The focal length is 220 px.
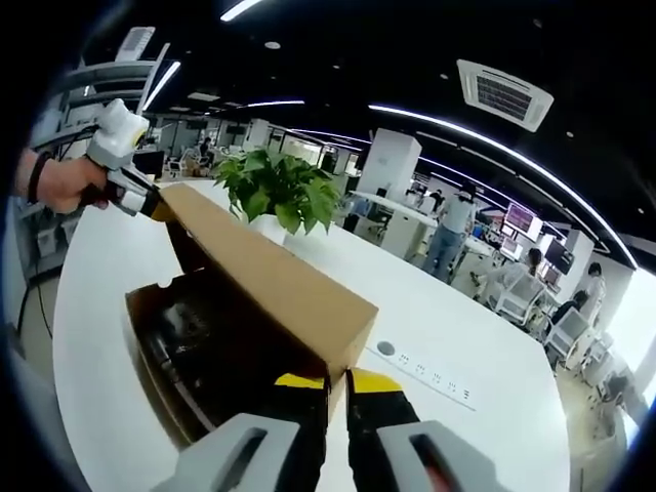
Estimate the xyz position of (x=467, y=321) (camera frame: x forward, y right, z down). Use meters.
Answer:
(0.626, 0.447, 0.194)

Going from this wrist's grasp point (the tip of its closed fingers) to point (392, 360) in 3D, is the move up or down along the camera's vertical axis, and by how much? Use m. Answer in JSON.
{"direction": "down", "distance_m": 0.134}

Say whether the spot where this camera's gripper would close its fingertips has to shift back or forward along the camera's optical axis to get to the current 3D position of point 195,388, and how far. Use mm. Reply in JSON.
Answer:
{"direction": "forward", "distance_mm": 41}

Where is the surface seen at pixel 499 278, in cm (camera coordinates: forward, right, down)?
(208.1, 196.6, 16.5)

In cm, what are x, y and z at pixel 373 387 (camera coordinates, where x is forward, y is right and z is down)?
(7.9, 1.5, 5.2)

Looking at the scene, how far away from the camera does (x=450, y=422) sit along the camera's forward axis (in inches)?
10.55

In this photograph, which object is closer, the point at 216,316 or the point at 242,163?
the point at 216,316

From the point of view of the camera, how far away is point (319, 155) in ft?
18.16

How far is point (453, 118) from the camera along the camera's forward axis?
8.604ft

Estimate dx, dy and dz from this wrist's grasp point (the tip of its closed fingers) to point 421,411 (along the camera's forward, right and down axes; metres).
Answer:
(0.160, 0.134, 0.197)

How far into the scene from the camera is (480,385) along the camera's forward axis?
1.187 ft

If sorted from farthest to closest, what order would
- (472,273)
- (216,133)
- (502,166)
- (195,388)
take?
(216,133), (502,166), (472,273), (195,388)

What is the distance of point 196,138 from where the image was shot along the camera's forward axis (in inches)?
165.33

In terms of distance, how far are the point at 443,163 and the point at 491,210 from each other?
1950mm

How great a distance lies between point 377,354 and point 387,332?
0.08m

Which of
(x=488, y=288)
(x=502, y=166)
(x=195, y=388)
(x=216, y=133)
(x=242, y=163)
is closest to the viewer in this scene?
(x=195, y=388)

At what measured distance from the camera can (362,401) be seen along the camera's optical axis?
70mm

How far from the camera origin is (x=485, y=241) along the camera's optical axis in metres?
4.43

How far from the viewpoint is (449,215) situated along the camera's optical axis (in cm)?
230.1

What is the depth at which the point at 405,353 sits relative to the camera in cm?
41.8

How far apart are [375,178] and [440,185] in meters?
2.02

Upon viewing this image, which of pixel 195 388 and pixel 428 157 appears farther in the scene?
pixel 428 157

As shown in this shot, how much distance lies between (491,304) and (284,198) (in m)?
2.50

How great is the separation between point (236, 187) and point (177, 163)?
4624mm

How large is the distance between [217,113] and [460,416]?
6.96 meters

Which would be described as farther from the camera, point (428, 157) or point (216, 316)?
point (428, 157)

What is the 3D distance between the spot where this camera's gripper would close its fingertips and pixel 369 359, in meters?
0.28
